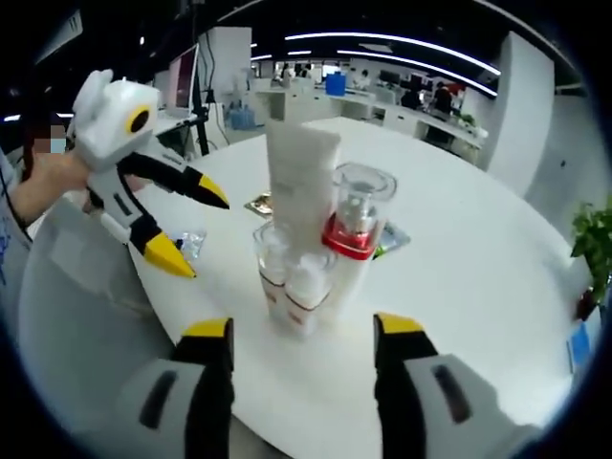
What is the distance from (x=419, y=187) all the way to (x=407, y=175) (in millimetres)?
66

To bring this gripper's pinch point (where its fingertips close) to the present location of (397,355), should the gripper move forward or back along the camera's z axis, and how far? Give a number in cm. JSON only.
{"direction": "back", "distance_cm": 6.4}

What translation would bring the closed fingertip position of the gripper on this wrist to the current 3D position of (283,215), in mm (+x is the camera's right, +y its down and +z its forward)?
(-27, -65, 28)

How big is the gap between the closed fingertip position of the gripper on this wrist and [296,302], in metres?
0.021

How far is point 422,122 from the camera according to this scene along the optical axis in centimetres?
187.2

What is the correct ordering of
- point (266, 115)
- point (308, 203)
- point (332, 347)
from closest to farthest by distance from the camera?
point (308, 203), point (332, 347), point (266, 115)

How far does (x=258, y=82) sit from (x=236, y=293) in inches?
152.12

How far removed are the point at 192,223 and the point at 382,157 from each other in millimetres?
564

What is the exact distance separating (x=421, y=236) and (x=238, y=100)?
4159mm

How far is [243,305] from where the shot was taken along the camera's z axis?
218 mm

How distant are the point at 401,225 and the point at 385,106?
2390 mm

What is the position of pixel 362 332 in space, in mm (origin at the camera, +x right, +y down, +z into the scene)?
(66, 117, 196)

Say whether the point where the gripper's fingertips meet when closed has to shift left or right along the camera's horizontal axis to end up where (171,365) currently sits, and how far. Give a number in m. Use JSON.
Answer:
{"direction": "left", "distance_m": 0.063}

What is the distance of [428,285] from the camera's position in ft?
0.784

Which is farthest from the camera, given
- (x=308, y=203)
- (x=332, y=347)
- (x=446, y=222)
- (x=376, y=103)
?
(x=376, y=103)

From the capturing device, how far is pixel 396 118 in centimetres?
182.6

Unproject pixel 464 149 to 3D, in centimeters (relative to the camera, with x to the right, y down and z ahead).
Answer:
(239.1, -116.6, 210.6)

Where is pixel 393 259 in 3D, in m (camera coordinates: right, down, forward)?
(0.133, 0.047, 0.275)

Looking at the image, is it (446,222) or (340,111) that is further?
(340,111)

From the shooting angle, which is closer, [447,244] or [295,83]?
[447,244]

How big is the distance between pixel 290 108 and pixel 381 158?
2.624 m

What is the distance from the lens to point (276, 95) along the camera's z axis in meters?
3.153

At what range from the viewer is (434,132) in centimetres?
222.3

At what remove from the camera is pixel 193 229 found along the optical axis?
12.19 inches

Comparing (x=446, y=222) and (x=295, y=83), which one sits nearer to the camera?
(x=446, y=222)

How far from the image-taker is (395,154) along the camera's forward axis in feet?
2.016

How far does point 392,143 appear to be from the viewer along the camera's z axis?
0.715 m
